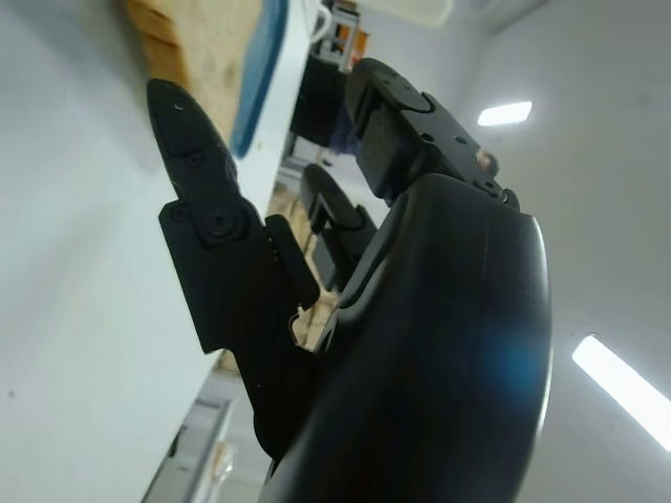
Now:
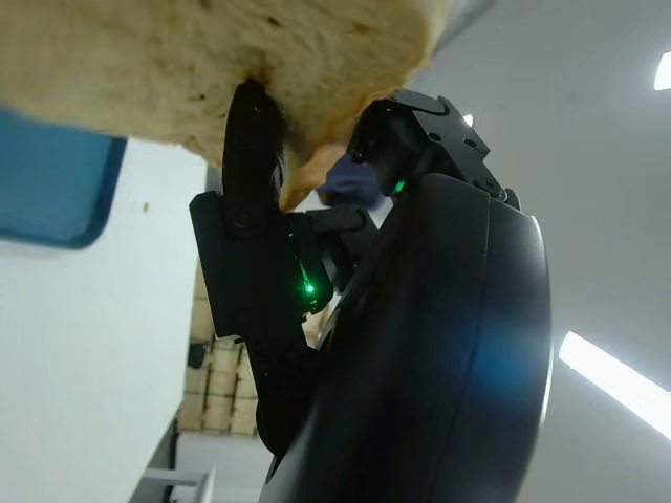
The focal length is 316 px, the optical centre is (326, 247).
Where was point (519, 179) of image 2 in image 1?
[568, 177]
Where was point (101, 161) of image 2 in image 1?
[255, 93]
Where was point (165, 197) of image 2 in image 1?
[268, 135]
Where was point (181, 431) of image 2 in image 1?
hidden
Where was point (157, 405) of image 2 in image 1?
hidden
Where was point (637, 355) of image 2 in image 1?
[652, 368]
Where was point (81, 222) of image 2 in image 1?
[239, 139]
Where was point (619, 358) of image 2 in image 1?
[633, 367]
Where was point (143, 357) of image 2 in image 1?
hidden
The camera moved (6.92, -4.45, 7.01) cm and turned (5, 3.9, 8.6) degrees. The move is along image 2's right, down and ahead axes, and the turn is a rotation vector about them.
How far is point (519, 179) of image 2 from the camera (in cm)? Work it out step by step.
Same point in image 1: (568, 177)
Lens distortion: small
Corrected for the turn = (568, 177) rotated by (-5, -3.9, -8.6) degrees = (521, 177)
Parallax in x = 521 − 519 = 2 px, too small to triangulate
Depth ≈ 266.2 cm
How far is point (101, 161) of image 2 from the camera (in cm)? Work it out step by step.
Same point in image 1: (255, 93)
Lens distortion: small
Corrected for the turn = (255, 93) rotated by (-5, -3.9, -8.6) degrees = (215, 137)
Parallax in x = 215 − 101 = 114 px
Pixels from centre = 215 − 326 = -111 px
Depth = (focal length × move right − pixels from centre × move ahead) ÷ parallax = (316 × 6.92 − (-111) × 7.01) ÷ 114 = (2186.72 − (-778.11)) ÷ 114 = 2964.83 ÷ 114 = 26.0 cm
